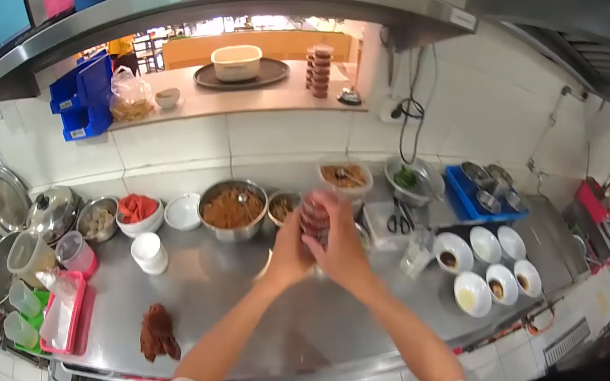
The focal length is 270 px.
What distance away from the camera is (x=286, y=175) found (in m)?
0.875

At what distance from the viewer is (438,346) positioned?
0.321m

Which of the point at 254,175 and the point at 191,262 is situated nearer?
the point at 191,262

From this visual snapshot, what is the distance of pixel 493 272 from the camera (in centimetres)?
78.1

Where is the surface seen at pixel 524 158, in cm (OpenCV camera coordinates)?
(128.8, -24.1, 121.0)

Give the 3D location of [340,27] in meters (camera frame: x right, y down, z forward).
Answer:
(0.462, -2.086, 2.989)

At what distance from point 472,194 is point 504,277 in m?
0.345

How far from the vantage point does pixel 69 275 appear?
60.1 centimetres

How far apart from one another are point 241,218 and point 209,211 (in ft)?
0.344

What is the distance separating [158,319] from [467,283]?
3.035 ft

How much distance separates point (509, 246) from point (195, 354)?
45.99 inches

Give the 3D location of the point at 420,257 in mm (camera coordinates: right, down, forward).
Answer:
(357, 196, 766)

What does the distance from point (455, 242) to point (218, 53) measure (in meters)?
1.163

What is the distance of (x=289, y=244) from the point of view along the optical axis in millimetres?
441

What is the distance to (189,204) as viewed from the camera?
2.889ft

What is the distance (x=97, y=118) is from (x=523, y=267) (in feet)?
5.396

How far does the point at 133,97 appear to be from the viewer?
71.9cm

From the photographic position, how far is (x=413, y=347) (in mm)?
326

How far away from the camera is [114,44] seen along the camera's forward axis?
2392 mm
